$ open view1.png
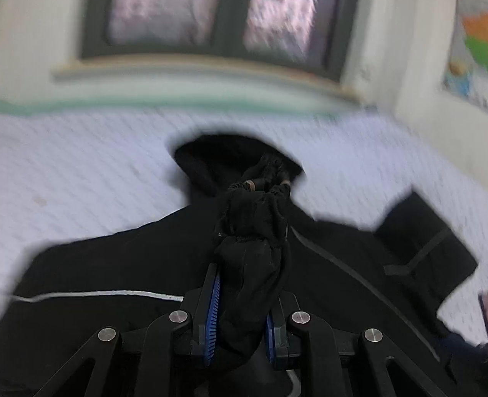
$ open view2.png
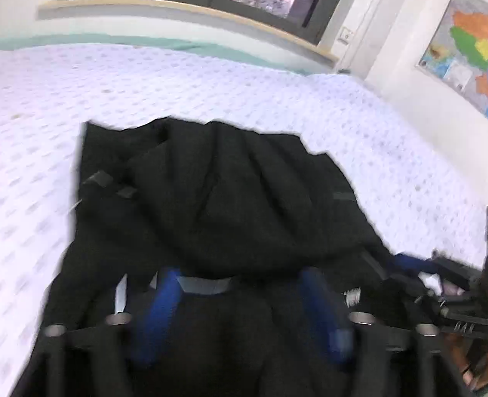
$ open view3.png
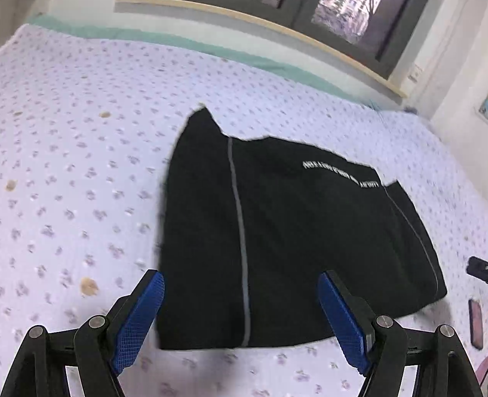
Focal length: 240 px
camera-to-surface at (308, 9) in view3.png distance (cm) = 76
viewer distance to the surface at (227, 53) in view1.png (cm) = 83
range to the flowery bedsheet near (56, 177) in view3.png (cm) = 25
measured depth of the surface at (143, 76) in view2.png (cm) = 56
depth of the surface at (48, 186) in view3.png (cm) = 24
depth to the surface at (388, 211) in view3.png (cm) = 35
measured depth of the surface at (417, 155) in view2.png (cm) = 70
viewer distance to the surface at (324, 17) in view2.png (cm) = 95
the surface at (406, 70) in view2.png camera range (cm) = 87
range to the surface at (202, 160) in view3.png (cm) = 30
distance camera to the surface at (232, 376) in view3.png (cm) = 18
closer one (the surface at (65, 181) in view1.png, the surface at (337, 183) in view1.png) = surface at (65, 181) in view1.png
